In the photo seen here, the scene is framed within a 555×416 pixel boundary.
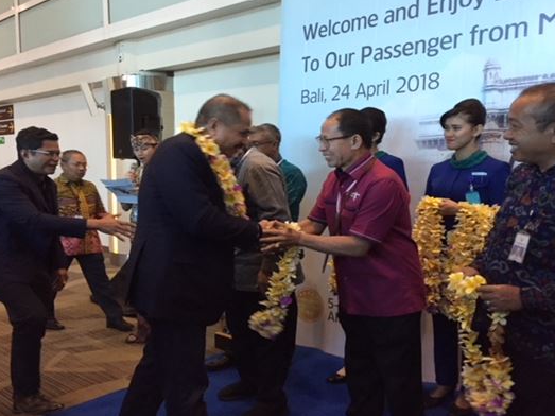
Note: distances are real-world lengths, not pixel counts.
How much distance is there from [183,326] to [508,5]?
7.67 feet

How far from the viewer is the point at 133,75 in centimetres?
660

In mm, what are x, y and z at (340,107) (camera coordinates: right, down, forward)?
(416, -668, 3586)

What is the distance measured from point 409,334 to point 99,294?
3.17 m

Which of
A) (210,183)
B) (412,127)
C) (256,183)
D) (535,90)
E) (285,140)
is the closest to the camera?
(535,90)

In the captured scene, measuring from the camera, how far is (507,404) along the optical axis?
1.78 m

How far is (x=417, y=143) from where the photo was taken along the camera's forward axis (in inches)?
130

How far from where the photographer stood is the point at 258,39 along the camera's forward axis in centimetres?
527

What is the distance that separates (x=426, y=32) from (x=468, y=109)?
67cm

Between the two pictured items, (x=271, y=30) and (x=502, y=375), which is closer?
(x=502, y=375)

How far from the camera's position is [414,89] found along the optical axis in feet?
10.7

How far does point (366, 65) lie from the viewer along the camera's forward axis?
344 cm

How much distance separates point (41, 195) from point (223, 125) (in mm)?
1419

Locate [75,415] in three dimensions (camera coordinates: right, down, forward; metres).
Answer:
(-1.13, 1.16, 3.00)

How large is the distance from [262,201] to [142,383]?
104cm

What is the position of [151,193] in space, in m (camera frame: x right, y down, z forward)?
(-0.49, -0.06, 2.07)

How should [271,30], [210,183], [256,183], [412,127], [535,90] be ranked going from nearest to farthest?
[535,90], [210,183], [256,183], [412,127], [271,30]

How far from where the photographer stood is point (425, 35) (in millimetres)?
3168

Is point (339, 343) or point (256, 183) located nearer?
point (256, 183)

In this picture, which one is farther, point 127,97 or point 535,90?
point 127,97

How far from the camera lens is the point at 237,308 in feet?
9.92

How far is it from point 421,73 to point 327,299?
1.64m

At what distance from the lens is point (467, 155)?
2805 mm
